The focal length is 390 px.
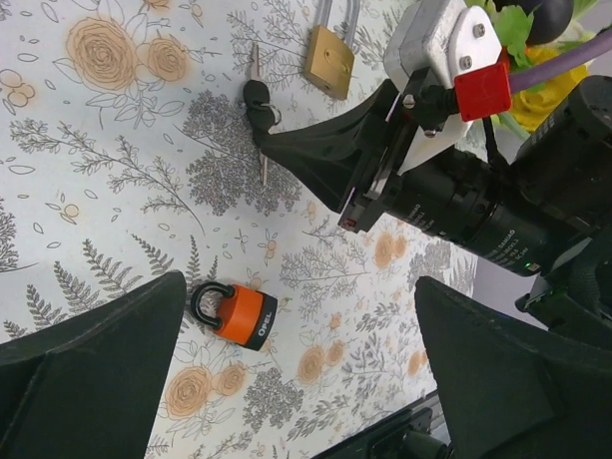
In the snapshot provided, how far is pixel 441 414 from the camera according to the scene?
0.703m

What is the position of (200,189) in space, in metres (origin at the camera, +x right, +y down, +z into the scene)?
(-0.077, -0.029, 0.285)

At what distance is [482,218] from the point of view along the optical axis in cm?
23.6

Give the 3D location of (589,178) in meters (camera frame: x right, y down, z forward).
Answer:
(0.137, -0.025, 0.189)

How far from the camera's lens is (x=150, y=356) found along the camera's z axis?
0.116 metres

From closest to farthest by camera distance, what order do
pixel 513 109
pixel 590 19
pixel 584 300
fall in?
pixel 584 300 → pixel 513 109 → pixel 590 19

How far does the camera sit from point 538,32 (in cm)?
45.8

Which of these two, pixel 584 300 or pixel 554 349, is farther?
pixel 584 300

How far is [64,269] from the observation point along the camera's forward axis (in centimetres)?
22.2

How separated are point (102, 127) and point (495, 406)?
239 mm

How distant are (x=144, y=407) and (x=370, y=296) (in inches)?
15.41

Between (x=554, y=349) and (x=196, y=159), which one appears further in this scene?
(x=196, y=159)

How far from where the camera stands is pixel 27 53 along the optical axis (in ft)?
0.654

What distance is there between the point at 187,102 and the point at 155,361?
200 millimetres

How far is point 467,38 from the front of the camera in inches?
6.61

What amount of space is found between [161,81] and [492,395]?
0.832 feet

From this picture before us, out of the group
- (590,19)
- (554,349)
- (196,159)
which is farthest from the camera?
(590,19)

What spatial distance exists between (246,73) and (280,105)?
42 millimetres

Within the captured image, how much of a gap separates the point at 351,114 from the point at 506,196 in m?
0.107

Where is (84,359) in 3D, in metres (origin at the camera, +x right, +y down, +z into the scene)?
(-0.047, 0.028, 0.081)

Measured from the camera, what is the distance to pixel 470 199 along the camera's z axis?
234 mm

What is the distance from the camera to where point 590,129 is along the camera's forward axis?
178 mm

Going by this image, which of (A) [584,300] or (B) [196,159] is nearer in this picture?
(A) [584,300]
